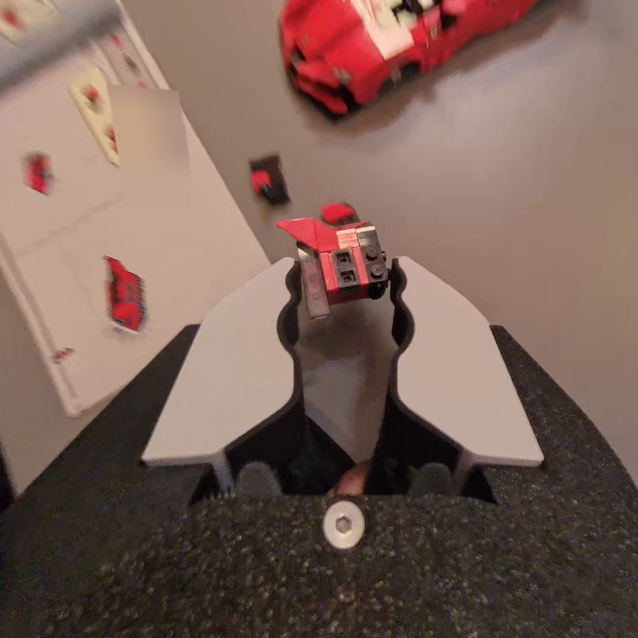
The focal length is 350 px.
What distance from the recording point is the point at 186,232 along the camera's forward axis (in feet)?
0.610

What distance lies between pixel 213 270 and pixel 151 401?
116 mm

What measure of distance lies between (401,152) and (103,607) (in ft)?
0.601

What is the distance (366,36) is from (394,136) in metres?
0.045

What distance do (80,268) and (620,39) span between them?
304mm

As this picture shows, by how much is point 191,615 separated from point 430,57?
0.208 m

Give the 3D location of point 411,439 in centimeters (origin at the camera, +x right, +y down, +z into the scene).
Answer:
(1.9, 2.4, 7.2)

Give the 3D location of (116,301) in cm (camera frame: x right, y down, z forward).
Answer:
(-10.4, -1.1, 19.2)

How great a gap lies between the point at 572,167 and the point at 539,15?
0.085 m

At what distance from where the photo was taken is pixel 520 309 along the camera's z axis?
0.518 ft

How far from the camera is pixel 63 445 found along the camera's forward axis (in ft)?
0.639

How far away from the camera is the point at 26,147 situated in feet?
0.657

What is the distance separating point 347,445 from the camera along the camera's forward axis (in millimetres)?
171

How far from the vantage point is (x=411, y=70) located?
0.547 feet

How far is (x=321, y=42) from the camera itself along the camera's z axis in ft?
0.495

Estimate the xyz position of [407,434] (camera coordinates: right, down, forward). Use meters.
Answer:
(0.019, 0.023, 0.073)

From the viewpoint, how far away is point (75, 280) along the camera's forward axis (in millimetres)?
196

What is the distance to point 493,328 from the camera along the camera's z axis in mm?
89
